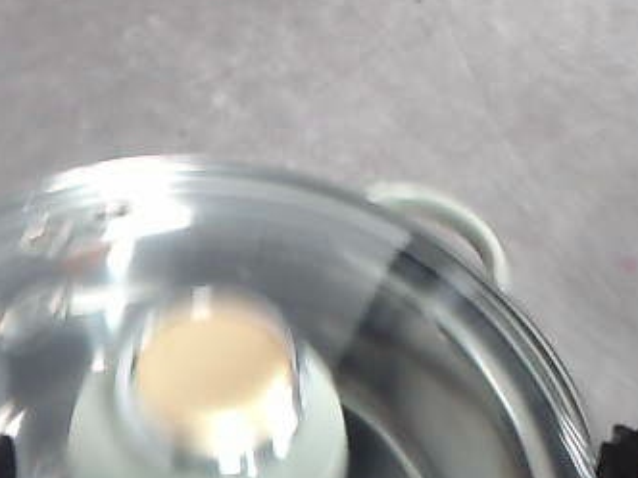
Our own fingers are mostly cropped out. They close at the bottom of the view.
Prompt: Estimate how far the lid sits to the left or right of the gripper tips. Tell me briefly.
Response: 0.023 m left.

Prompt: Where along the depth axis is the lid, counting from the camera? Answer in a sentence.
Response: The lid sits about 0.216 m away.

